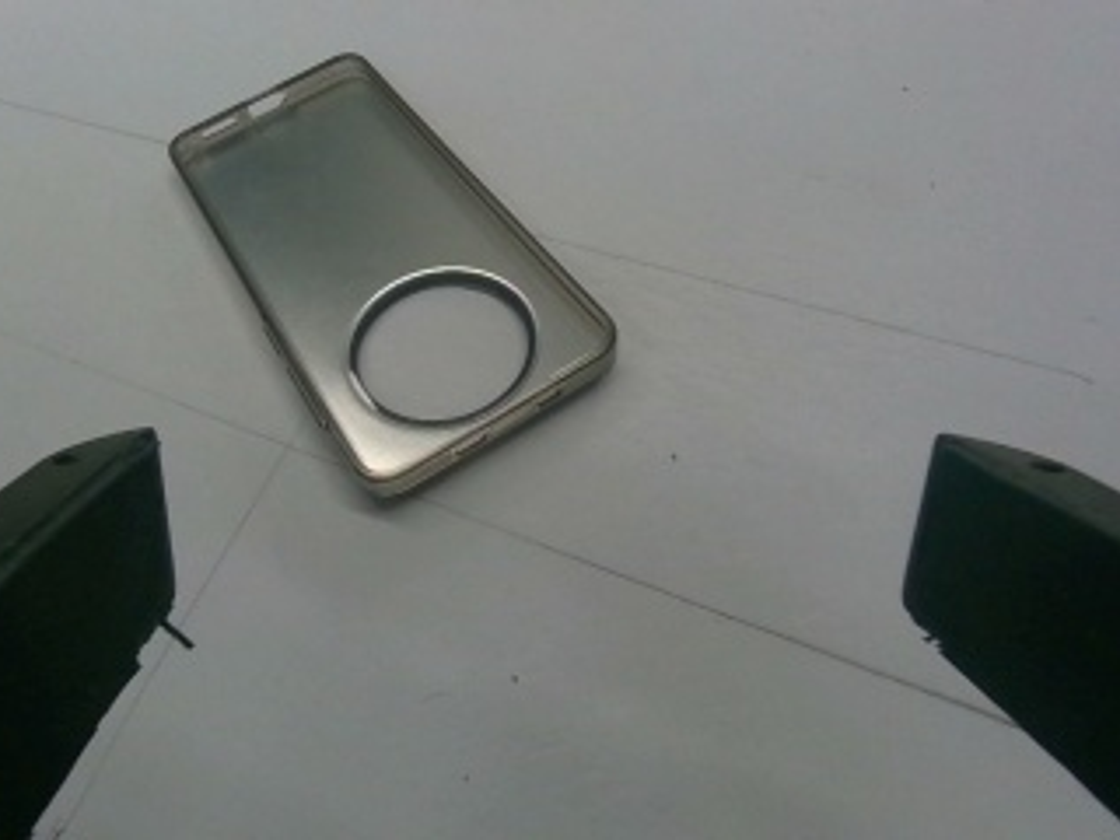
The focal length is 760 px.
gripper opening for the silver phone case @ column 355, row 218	3.3in.
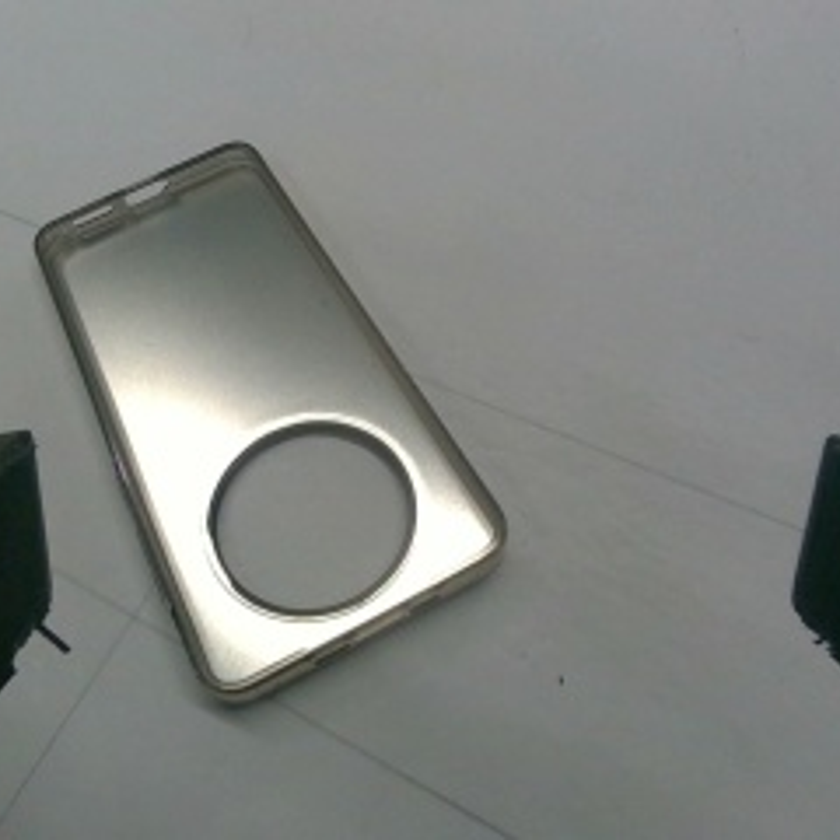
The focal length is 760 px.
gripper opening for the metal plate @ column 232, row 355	3.2in.
